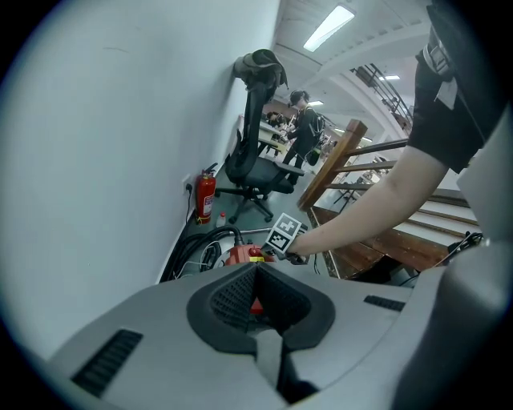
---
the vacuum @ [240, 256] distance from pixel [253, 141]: 67 cm.
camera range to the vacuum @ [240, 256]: 46 cm.
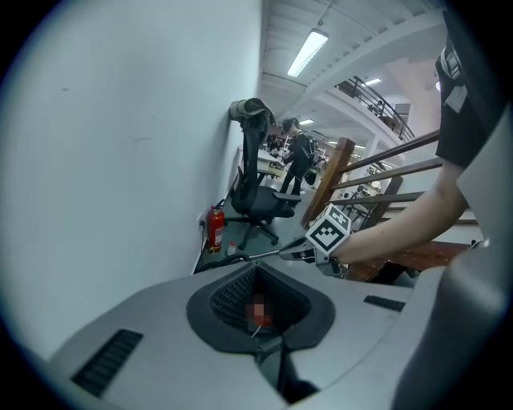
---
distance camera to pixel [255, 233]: 145 cm.
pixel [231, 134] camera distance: 113 cm.
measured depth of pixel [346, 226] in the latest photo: 22 cm.
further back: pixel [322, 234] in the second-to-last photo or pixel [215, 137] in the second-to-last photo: Pixel [215, 137] in the second-to-last photo.
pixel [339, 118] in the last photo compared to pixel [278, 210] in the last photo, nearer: Pixel [278, 210] in the last photo.
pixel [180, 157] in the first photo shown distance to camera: 49 cm.
